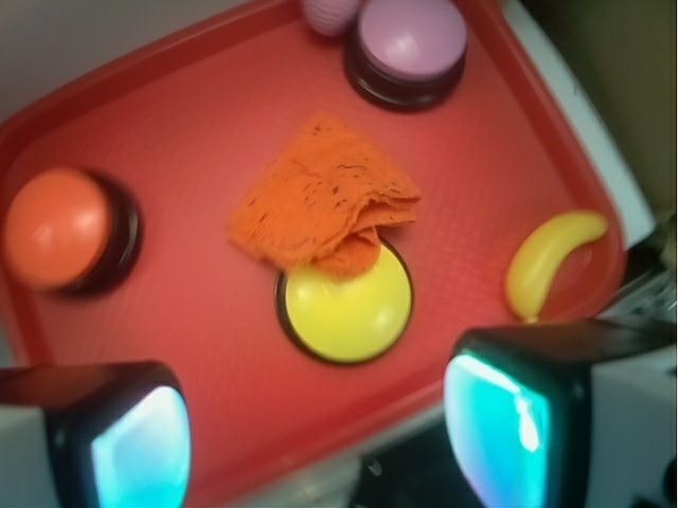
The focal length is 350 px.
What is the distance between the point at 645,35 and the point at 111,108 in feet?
1.26

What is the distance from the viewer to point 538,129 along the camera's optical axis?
0.811ft

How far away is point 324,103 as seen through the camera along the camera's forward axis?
0.25 meters

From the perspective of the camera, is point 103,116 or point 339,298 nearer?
point 339,298

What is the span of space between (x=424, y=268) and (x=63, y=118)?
28.3 cm

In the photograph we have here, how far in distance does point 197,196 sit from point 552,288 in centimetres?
25.1

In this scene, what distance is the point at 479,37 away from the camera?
25.8cm

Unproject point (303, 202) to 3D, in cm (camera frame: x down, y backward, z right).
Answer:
(-3.5, -21.9, -1.2)

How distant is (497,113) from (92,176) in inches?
11.31

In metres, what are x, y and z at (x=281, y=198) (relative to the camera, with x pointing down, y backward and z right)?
(-0.039, -0.224, -0.026)

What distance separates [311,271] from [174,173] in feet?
0.41

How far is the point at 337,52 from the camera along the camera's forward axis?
0.833ft

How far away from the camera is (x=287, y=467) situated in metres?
0.21

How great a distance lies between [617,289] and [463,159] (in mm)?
139

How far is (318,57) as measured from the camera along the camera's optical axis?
0.25m

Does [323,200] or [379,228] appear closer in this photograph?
[323,200]

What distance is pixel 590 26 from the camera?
0.783 ft

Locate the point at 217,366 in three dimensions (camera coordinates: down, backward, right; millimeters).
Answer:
(70, -226, -68)

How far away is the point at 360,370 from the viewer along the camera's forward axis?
227 mm

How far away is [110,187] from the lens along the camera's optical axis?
22.4 cm
